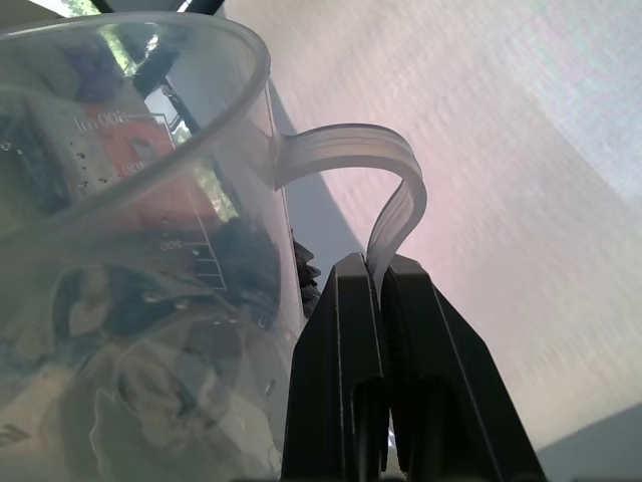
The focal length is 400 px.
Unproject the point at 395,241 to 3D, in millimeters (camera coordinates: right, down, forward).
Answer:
(17, 0, 86)

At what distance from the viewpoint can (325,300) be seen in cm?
7.3

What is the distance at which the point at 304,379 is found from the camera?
0.199 feet

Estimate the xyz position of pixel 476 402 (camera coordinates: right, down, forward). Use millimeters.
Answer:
(24, 25, 59)

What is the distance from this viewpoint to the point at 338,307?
70 millimetres

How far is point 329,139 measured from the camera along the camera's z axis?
0.079 metres

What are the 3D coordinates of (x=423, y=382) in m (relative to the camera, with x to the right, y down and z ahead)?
(0.017, 0.023, 0.063)

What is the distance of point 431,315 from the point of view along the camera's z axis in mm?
66

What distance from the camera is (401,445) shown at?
2.95 inches

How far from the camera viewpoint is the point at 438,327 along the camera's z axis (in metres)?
0.065

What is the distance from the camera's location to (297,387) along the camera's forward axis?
0.061 meters

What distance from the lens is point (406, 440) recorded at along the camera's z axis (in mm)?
70
